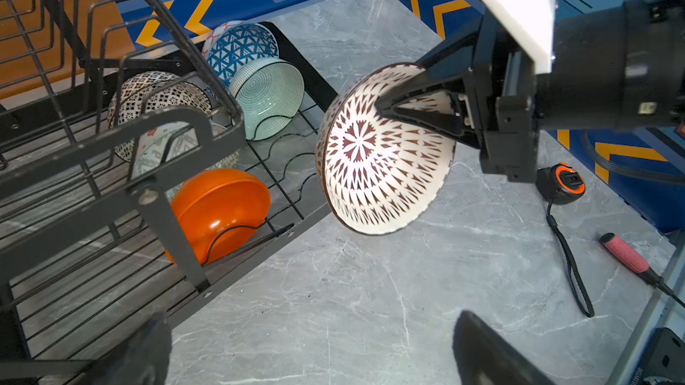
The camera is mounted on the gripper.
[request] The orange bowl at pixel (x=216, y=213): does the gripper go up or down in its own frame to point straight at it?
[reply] down
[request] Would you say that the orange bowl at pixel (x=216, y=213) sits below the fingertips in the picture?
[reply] no
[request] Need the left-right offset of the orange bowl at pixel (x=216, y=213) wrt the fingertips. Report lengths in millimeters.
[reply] left by 104 millimeters
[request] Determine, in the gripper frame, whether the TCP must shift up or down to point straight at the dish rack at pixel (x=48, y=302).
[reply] down
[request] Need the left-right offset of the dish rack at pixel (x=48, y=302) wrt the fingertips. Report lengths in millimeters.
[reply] left by 271 millimeters
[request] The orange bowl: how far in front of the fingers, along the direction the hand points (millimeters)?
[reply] around 202 millimeters
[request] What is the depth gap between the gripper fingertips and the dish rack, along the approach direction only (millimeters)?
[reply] around 150 millimeters
